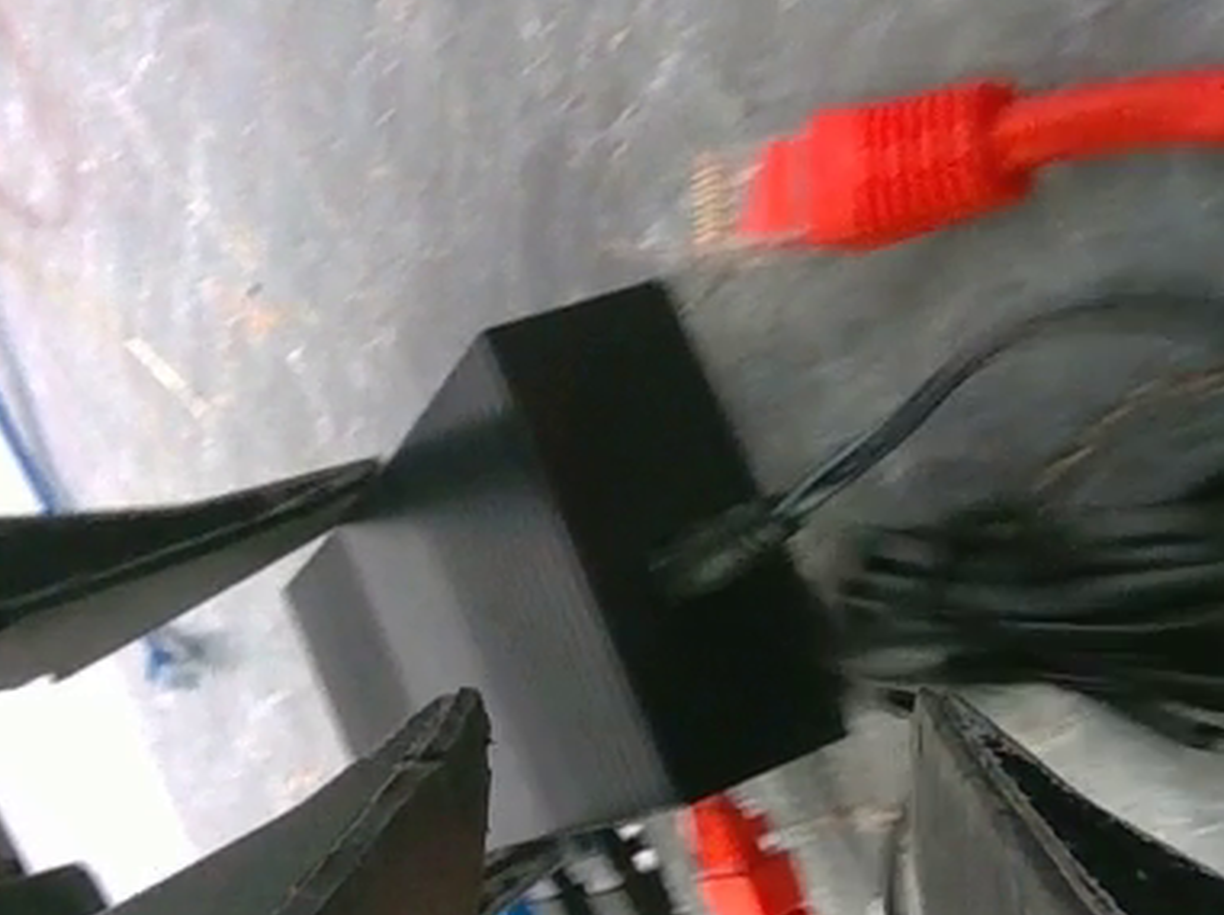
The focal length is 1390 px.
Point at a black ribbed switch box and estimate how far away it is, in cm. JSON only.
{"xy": [483, 589], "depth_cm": 20.1}
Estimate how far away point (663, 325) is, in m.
0.18
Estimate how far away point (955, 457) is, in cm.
15.4
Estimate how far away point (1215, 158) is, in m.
0.12
